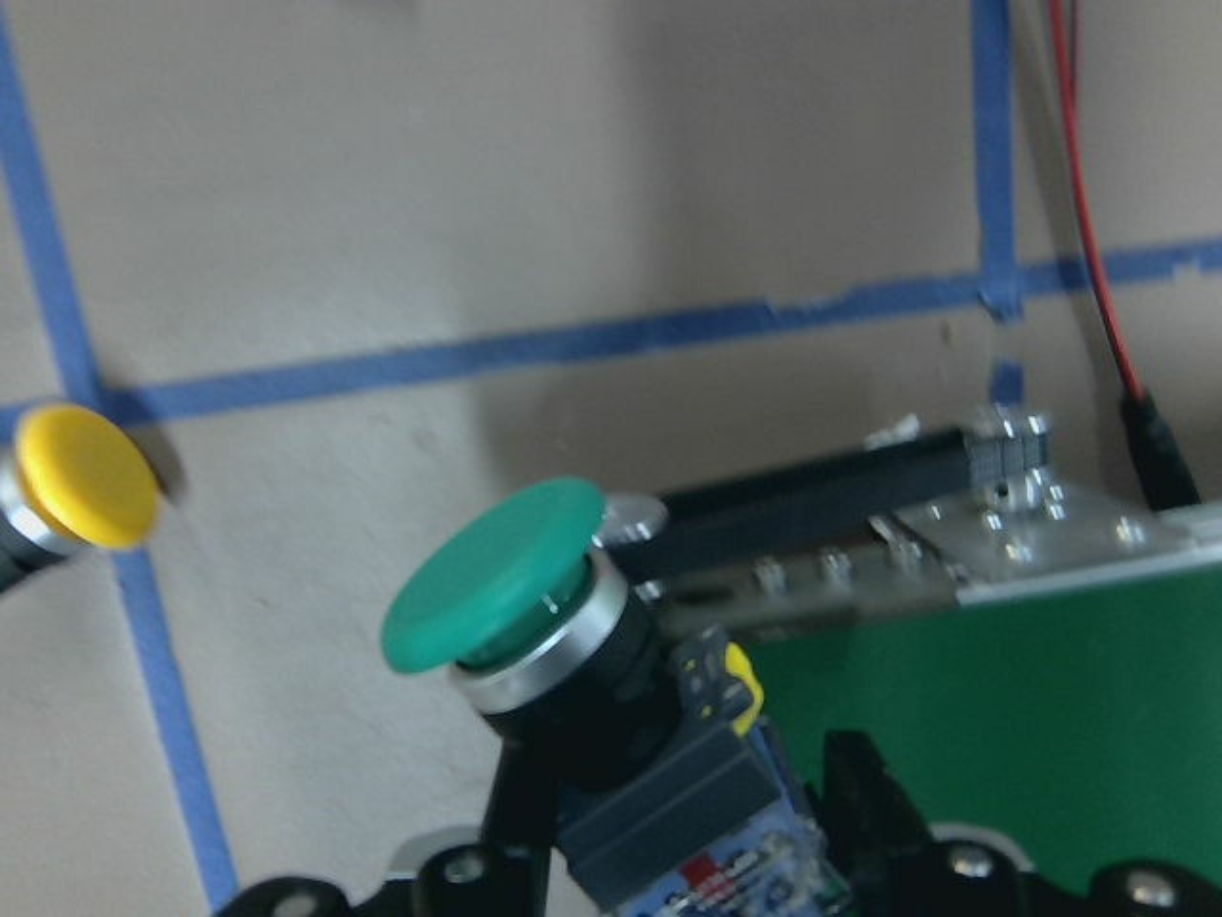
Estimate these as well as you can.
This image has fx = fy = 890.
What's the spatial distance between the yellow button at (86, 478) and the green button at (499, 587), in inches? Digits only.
5.2
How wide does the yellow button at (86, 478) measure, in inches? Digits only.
1.4
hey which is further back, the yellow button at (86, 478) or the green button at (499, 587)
yellow button
